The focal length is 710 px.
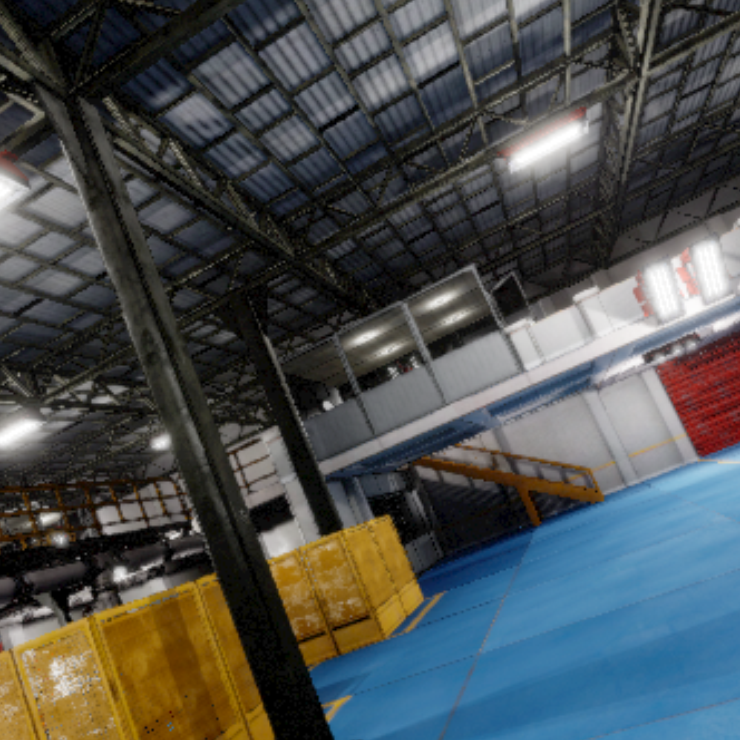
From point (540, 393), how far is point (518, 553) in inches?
183

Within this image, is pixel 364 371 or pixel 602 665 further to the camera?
pixel 364 371

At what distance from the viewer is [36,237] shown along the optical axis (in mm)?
12672

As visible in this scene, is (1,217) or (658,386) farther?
(658,386)

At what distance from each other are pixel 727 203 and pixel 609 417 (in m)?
8.91

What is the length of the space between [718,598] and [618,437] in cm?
2113

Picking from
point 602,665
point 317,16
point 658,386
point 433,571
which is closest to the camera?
point 602,665

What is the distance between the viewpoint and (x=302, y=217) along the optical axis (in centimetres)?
1658

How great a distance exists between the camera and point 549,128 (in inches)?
577

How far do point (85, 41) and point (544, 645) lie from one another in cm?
911

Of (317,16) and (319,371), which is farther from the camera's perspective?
(319,371)

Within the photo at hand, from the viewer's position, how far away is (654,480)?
85.7ft

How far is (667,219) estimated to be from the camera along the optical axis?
94.3 feet

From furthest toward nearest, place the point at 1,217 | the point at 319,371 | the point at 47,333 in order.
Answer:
1. the point at 319,371
2. the point at 47,333
3. the point at 1,217

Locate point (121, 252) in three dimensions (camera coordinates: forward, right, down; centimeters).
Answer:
(800, -285, -131)

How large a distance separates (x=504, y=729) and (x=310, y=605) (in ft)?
28.0

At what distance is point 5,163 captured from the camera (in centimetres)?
873

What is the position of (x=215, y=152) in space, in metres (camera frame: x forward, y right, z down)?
(12.81, -2.81, -3.82)

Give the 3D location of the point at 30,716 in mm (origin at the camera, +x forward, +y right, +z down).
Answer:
(6508, -3351, 3415)

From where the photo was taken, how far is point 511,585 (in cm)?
1432

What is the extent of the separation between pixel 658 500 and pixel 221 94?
48.6 ft

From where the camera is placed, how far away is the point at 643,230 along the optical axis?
28921 mm

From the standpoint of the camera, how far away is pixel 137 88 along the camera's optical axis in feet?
34.4
